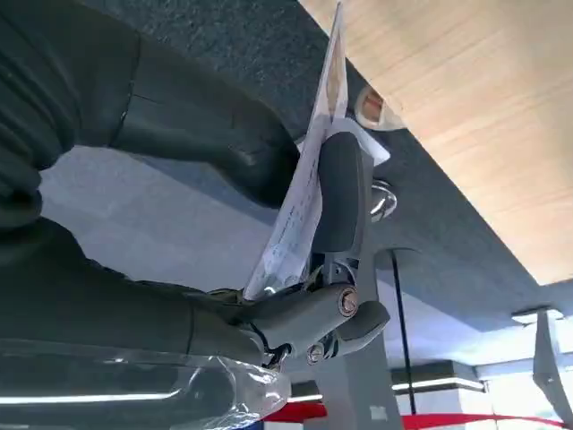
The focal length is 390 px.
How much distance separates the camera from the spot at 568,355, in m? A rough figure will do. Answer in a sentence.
The distance from the camera to the spot at 568,355 comes out to 4.4 metres.

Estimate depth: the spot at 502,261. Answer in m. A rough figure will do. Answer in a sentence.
The range from the camera to the spot at 502,261 is 2.2 metres.

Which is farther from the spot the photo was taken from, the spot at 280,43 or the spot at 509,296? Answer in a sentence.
In terms of distance to the camera, between the spot at 280,43 and the spot at 509,296 the larger belongs to the spot at 509,296.

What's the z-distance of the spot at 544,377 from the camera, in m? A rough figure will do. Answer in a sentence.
The spot at 544,377 sits 2.8 metres from the camera.

